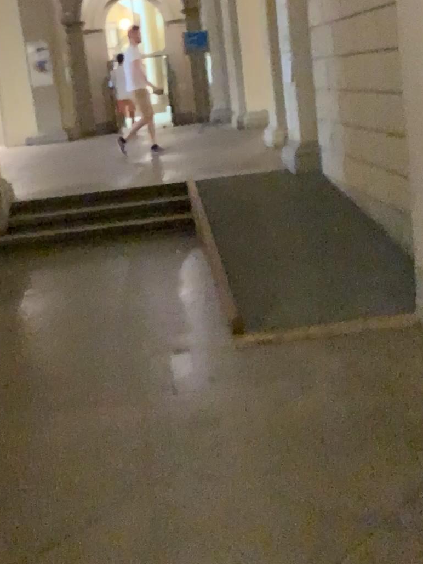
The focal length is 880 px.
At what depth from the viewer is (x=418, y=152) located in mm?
4161

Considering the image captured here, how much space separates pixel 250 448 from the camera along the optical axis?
136 inches

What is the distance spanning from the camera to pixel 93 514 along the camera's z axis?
3067 millimetres

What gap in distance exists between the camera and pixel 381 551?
2671mm

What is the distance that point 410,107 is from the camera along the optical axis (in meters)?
4.12

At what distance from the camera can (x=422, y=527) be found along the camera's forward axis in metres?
2.78

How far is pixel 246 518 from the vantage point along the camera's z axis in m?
2.94

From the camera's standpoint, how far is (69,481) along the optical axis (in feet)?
11.0

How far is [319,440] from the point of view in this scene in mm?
3471
